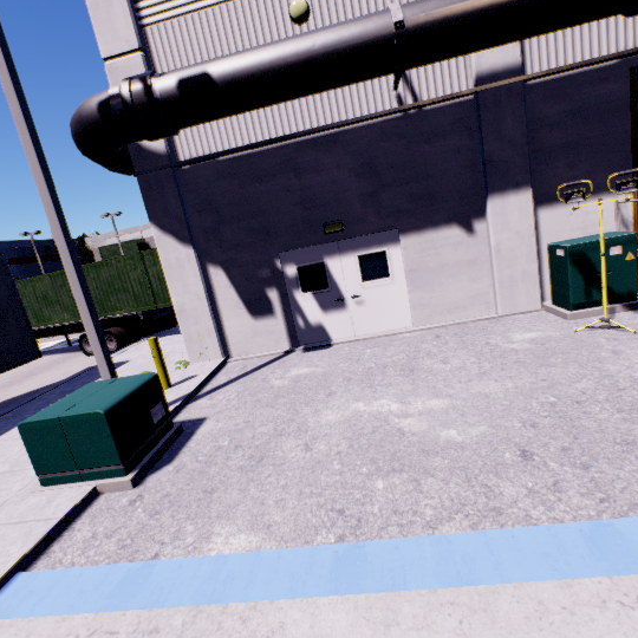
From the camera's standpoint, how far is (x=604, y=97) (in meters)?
8.03

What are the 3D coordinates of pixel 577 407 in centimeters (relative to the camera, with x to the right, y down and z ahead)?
(329, 112, 482)

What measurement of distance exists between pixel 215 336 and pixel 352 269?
396 cm

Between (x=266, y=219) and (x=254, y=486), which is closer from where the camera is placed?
(x=254, y=486)

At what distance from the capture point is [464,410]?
5.29 metres

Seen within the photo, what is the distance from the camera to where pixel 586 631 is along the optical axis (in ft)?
7.74

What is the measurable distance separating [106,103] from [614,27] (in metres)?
10.4

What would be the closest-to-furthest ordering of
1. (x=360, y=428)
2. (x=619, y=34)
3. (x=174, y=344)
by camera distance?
(x=360, y=428) < (x=619, y=34) < (x=174, y=344)

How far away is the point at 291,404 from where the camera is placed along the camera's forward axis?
21.8 feet

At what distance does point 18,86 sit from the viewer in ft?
18.7

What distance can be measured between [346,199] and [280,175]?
5.53 feet

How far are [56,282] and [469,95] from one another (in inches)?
647

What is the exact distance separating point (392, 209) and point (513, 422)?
18.9ft

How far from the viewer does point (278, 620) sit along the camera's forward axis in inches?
111

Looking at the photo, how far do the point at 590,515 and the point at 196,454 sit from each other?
188 inches

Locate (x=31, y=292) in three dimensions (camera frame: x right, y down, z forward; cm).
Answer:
(-1254, -116, 1646)

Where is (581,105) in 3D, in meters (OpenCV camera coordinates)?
(5.64, -4.58, 8.11)

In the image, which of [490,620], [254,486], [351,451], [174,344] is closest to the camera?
[490,620]

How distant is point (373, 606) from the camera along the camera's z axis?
2784 mm

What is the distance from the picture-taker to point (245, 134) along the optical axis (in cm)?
891

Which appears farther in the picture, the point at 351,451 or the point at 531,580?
the point at 351,451

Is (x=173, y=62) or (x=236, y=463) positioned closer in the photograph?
(x=236, y=463)

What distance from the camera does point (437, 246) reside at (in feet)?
29.7
